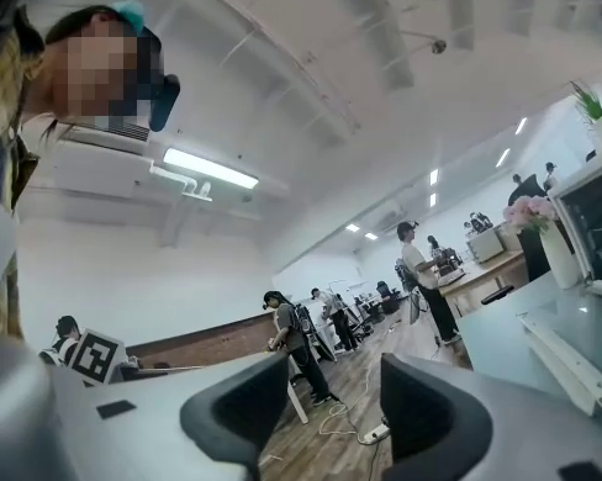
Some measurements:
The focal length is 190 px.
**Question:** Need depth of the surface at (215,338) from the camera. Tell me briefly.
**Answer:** About 2.45 m from the camera.

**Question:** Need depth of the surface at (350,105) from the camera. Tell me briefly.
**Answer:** About 2.44 m.

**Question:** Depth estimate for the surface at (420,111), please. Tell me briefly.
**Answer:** The depth is 2.31 m.

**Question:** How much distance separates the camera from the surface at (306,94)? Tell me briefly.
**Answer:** Close to 2.06 m.

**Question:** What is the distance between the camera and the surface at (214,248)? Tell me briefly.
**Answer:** The camera is 3.33 m from the surface at (214,248).

